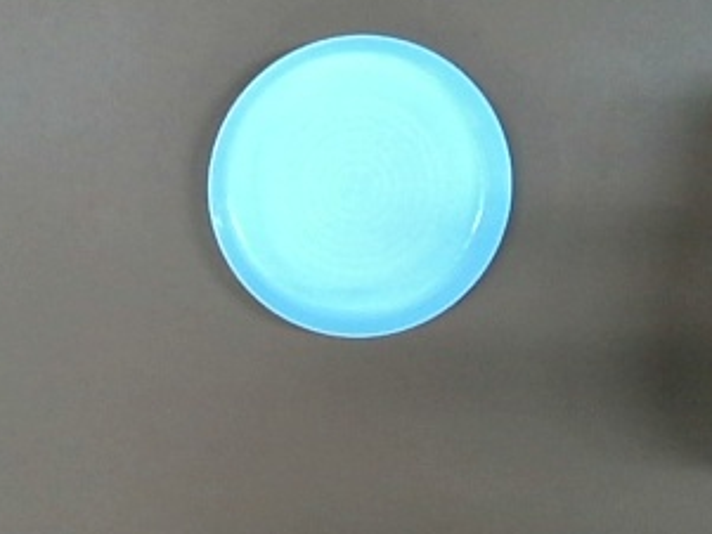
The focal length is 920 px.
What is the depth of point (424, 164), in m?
0.570
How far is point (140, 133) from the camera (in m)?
0.578
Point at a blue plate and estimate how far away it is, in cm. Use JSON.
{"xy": [360, 159], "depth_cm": 57.2}
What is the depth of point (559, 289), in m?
0.586
